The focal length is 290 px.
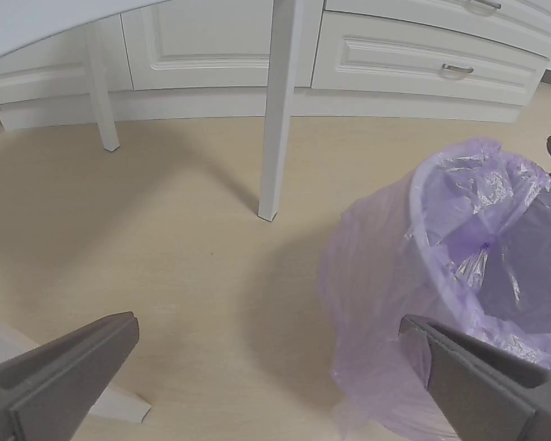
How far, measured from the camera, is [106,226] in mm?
437

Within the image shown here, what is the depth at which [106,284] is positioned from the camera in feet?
1.237

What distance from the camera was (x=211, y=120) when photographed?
2.133 feet

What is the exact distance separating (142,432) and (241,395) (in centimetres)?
11.8

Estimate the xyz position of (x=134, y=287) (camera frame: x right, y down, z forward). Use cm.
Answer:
(-19.6, 9.7, 38.1)

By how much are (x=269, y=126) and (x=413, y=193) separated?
206 millimetres

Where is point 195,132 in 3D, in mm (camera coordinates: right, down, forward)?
(-180, -195, 615)

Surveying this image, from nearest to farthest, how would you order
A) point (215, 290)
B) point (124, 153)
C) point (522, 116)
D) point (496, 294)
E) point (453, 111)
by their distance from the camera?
point (496, 294) → point (215, 290) → point (124, 153) → point (453, 111) → point (522, 116)

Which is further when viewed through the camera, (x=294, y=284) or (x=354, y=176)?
(x=354, y=176)

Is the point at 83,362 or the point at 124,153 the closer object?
the point at 83,362

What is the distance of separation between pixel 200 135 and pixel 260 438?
1.825 ft

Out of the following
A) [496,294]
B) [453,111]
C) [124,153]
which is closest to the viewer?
[496,294]

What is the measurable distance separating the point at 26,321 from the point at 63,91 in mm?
492

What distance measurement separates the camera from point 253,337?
0.359m

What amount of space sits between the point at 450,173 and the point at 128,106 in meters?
0.652

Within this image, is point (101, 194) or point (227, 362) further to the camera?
point (101, 194)

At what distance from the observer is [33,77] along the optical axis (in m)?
0.469

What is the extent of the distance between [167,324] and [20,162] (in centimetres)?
51.6

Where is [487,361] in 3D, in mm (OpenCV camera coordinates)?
(53, 37, 61)

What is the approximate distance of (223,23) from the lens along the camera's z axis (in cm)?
47.7

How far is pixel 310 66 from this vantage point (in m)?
0.581

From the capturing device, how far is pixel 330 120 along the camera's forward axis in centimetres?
69.5

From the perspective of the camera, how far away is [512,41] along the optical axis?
558 millimetres
